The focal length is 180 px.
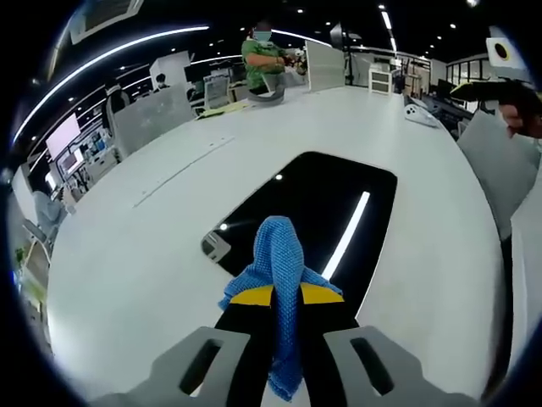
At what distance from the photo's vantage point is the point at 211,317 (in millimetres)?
119

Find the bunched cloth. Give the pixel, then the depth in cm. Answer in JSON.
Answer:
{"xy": [278, 280], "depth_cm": 10.5}

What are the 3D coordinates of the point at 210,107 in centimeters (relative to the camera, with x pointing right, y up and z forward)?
(-102.6, 144.4, 214.7)

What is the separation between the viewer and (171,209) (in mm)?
231

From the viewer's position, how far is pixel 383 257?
140 mm

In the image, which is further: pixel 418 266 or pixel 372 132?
pixel 372 132

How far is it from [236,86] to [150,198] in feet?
15.53

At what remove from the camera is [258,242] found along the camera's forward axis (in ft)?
0.44

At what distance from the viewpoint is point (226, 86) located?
2186mm

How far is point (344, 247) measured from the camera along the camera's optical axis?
0.15 m

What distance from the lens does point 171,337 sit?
10.2cm

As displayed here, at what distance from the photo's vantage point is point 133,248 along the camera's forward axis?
0.18 meters

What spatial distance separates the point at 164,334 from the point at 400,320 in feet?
0.65

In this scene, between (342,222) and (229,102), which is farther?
(229,102)

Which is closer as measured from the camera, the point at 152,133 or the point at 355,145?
the point at 355,145

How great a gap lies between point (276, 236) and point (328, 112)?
1.742 feet

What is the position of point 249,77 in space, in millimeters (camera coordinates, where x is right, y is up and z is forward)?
(-285, 1149, 1264)

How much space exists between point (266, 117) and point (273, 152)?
0.939 ft

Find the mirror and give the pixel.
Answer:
(326, 203)
